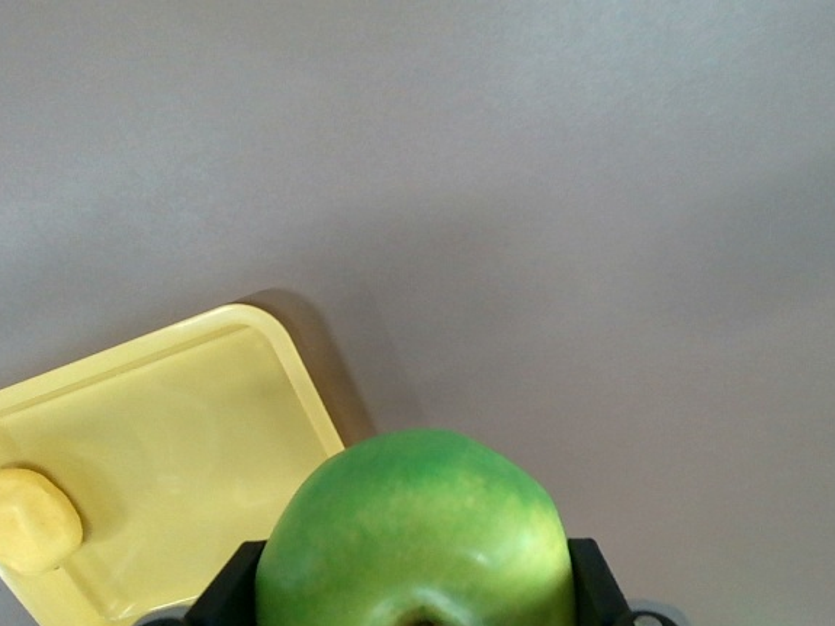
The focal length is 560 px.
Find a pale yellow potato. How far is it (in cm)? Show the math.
Position in the image: (35, 523)
Endpoints: (35, 472), (35, 572)
Apparent span = 572 - 472 = 100 px
Real span ≈ 7.7 cm
Distance = focal length * real span / apparent span = 560 * 7.7 / 100 = 43.1 cm
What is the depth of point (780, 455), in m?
0.431
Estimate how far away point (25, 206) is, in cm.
38.2
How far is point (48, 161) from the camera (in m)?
0.371
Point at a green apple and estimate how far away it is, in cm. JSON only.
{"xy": [416, 572], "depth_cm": 11.9}
